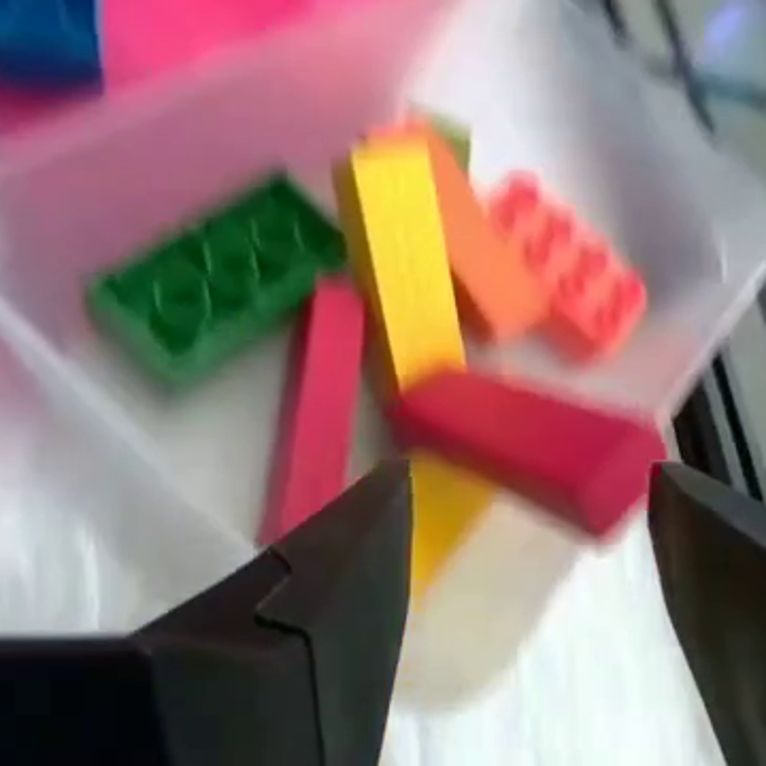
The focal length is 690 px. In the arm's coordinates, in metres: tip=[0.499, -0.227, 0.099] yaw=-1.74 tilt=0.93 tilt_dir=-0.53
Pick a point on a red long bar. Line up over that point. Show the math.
Red long bar: pixel (526, 447)
Spot straight below the gripper: (347, 599)
Offset right in the image ~ 0.024 m
Offset up in the image ~ 0.026 m
Image right, in the arm's axes = (cos(yaw), sin(yaw)) = (cos(-1.74), sin(-1.74)) = (-0.168, -0.986)
Image up, in the arm's axes = (-sin(yaw), cos(yaw)) = (0.986, -0.168)
Move = offset right * image right + offset up * image up = 0.024 * (-0.168, -0.986) + 0.026 * (0.986, -0.168) = (0.022, -0.028) m
New position = tip + move = (0.499, -0.227) + (0.022, -0.028) = (0.521, -0.255) m
Length of the move = sqrt(0.022**2 + (-0.028)**2) = 0.036 m
Lined up to begin with (within 0.02 m)? 0.036 >= 0.02, so no
